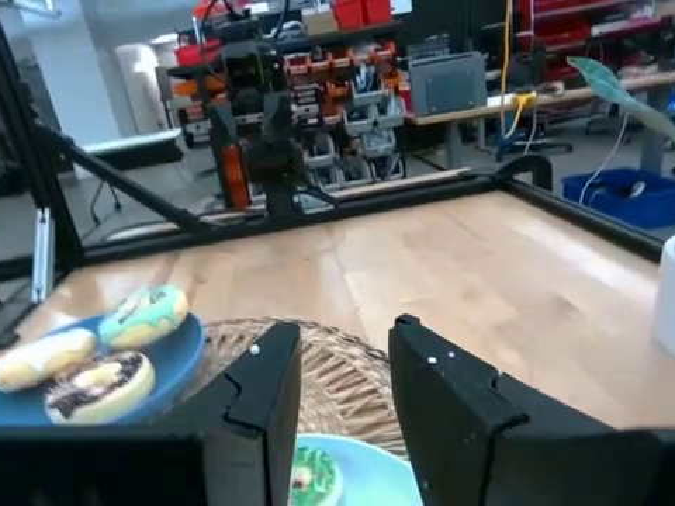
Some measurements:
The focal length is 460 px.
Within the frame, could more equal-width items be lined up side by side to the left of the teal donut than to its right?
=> no
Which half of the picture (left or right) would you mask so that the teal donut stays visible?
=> right
